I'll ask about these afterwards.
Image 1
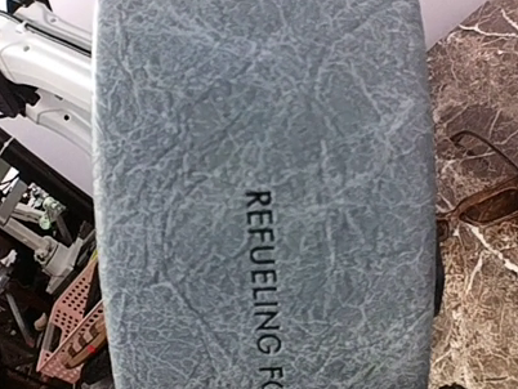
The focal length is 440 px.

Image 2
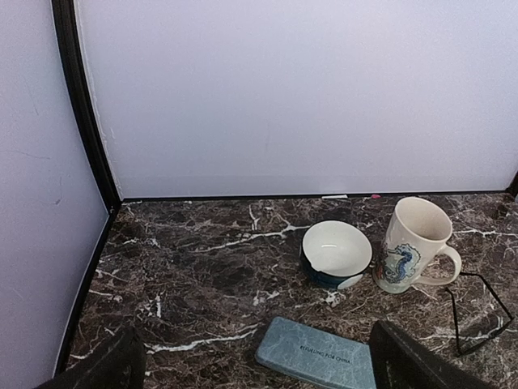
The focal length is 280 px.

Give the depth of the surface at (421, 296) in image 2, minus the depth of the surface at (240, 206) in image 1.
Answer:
31.0 cm
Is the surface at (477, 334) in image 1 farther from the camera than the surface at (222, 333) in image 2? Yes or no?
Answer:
no
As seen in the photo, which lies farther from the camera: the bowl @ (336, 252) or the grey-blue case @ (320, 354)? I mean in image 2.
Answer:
the bowl
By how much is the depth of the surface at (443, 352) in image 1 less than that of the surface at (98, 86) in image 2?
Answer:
14.4 cm
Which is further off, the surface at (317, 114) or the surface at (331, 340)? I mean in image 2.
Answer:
the surface at (317, 114)
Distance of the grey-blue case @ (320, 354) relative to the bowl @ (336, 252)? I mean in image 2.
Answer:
16.9 cm
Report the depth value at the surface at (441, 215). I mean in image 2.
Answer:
34.7 cm
